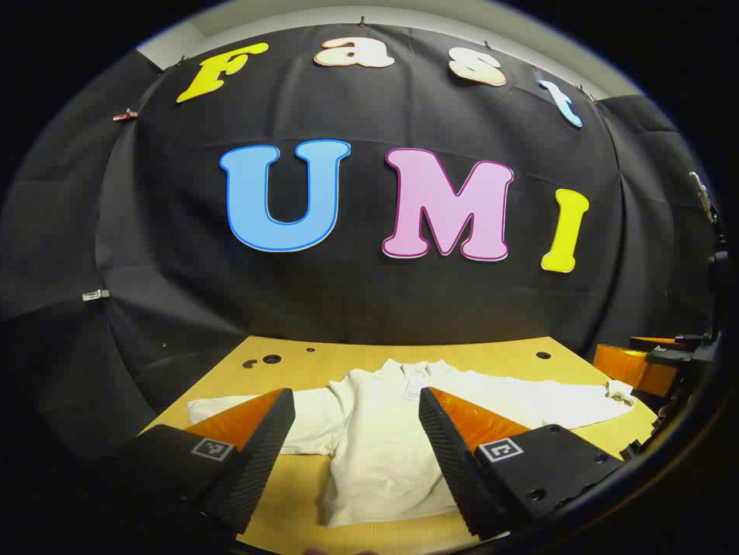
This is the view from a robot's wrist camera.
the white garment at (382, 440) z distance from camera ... 33.7 cm
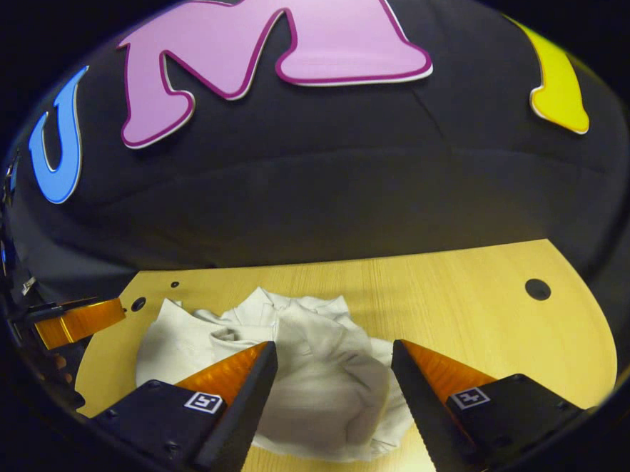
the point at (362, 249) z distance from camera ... 37.7 cm
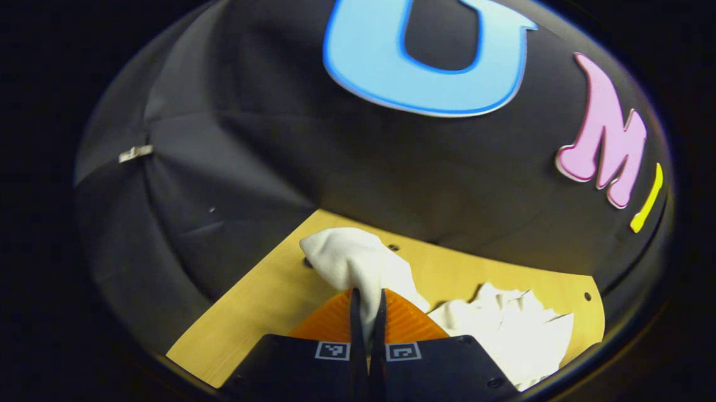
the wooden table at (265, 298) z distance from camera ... 29.6 cm
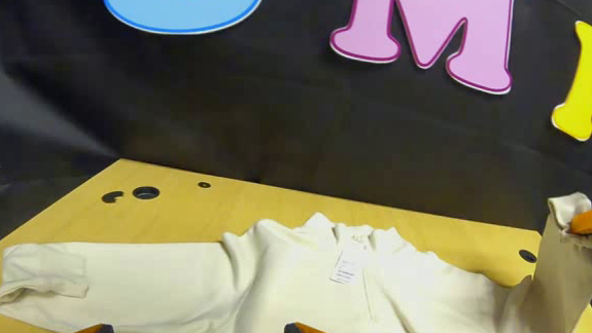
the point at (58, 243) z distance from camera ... 37.1 cm
